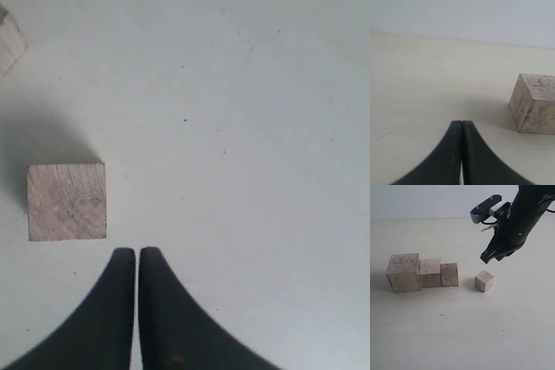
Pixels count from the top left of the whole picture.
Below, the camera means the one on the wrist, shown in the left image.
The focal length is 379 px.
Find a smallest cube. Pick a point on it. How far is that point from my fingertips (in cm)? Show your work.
Where the fingertips would meet: pixel (133, 271), depth ≈ 12.0 cm
Smallest cube: pixel (68, 200), depth ≈ 18.5 cm
Ahead = object depth - fingertip depth = 18.5 - 12.0 = 6.5 cm
Right of the fingertips ≈ -3.2 cm
Down from the fingertips ≈ -1.7 cm
Straight-line distance = √(ahead² + right² + down²) = √(6.5² + (-3.2)² + (-1.7)²) = 7.4 cm
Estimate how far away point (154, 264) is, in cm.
10.3
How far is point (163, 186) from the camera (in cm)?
23.5
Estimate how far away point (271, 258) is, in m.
0.245
